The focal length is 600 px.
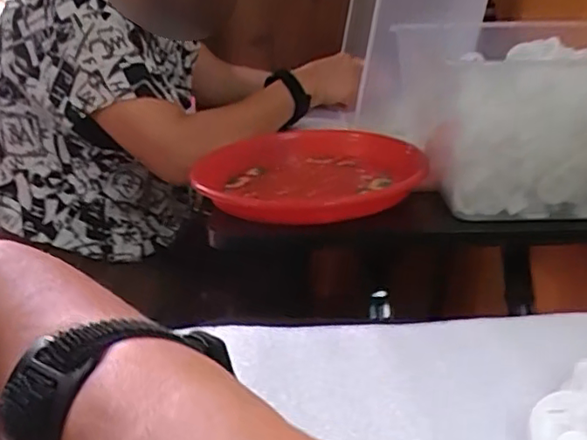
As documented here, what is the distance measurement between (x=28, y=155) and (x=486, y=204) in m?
0.609

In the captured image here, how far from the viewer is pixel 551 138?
508mm

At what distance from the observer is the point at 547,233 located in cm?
53.1

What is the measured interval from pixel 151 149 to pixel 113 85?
0.088 m

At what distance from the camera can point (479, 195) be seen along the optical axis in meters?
0.544

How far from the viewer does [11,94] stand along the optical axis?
79.0 cm

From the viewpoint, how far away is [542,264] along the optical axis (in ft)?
1.851

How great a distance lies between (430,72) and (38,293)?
619 mm

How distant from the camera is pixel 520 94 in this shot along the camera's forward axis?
1.874 feet

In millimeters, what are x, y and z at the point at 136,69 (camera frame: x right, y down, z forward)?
(-187, -180, 720)

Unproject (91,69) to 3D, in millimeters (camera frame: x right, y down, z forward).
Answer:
(-240, -179, 717)

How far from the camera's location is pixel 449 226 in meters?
0.534

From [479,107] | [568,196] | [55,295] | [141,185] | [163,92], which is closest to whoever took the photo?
[55,295]

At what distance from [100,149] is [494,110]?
1.641 feet

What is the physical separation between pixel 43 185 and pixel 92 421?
754 mm

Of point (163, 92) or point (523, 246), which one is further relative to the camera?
point (163, 92)

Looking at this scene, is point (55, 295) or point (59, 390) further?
point (55, 295)

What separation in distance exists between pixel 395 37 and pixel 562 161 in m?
0.297

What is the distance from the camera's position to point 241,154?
696mm

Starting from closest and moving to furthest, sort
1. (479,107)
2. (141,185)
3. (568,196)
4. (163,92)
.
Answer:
(568,196) < (479,107) < (163,92) < (141,185)

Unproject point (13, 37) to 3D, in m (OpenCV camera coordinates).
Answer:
(-0.353, -0.231, 0.761)

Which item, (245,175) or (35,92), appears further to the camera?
(35,92)

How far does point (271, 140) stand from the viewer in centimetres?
70.1
